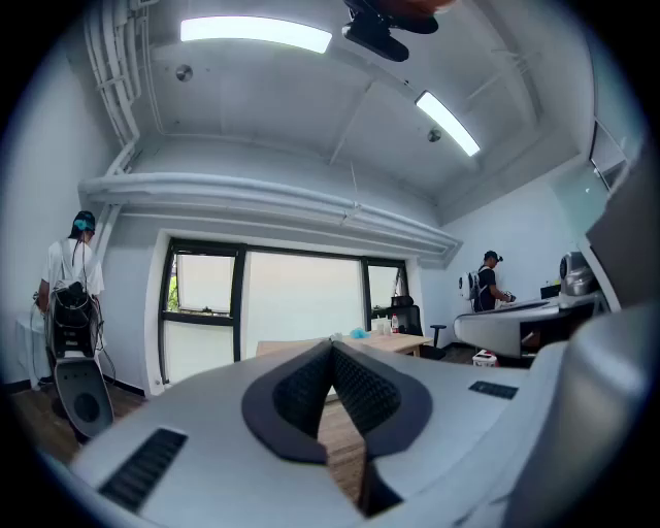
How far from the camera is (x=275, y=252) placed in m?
1.823

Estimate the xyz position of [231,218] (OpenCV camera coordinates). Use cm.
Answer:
(-101.6, -43.2, 143.8)

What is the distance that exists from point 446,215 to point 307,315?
3.337 m

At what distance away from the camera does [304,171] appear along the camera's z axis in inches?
71.68

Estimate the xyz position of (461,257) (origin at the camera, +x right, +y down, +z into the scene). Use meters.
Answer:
(2.516, -0.041, 2.433)

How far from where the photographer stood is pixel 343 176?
206.7cm

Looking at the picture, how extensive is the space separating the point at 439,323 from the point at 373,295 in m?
1.367

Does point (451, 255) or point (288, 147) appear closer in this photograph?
point (288, 147)

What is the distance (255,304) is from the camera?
5.314 ft

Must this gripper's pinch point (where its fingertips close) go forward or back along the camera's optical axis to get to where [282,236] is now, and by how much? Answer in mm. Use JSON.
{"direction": "forward", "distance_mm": 1506}

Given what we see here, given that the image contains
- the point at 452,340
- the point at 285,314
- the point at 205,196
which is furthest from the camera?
the point at 452,340

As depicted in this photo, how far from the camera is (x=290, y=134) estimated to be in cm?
171.9

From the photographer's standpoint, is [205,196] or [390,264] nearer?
[205,196]

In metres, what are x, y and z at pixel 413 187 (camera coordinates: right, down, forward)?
(1.686, -1.457, 2.742)

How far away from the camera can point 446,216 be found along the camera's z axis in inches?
109.73

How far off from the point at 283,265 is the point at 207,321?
105.4cm

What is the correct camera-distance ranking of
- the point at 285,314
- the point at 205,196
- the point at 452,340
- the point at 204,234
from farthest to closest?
1. the point at 452,340
2. the point at 285,314
3. the point at 204,234
4. the point at 205,196

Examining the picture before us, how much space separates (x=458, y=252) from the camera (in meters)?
2.503

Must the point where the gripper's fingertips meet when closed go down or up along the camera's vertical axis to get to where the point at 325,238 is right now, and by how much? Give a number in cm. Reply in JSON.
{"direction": "up", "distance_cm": 29.9}

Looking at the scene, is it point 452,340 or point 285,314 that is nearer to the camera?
point 285,314

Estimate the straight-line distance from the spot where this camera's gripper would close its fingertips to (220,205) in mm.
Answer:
1601

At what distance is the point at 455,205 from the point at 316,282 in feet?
10.328

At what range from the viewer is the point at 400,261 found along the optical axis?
259.5cm

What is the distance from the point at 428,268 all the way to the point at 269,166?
2922mm

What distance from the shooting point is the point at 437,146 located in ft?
5.919

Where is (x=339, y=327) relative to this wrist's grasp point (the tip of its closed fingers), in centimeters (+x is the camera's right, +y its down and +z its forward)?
(13.1, 83.7, 181.9)

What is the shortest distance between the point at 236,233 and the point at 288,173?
939mm
